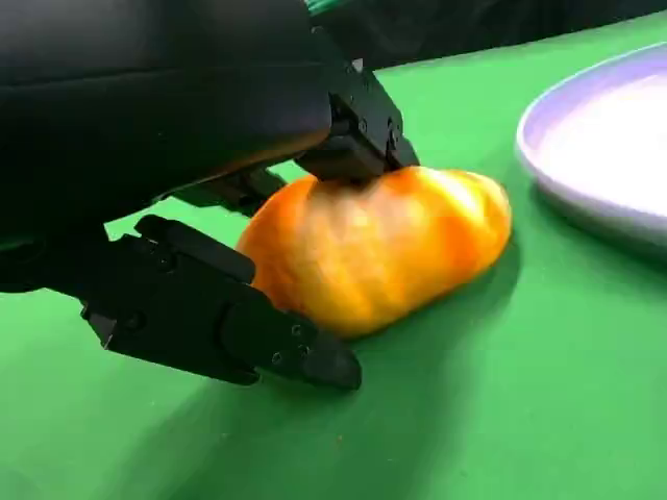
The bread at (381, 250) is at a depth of 0.126 metres.
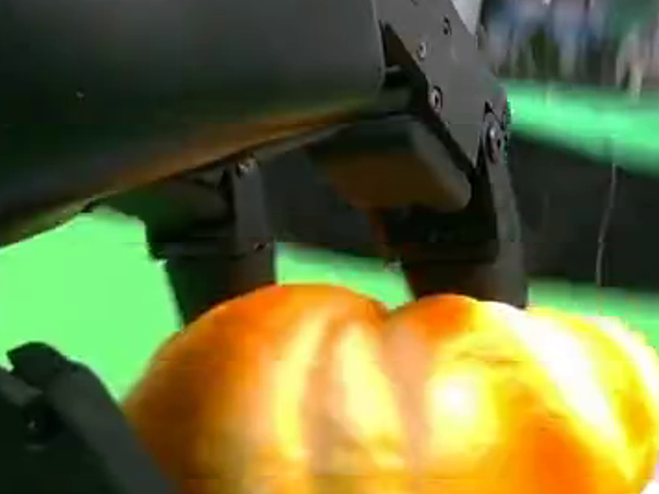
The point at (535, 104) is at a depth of 1.002 metres.
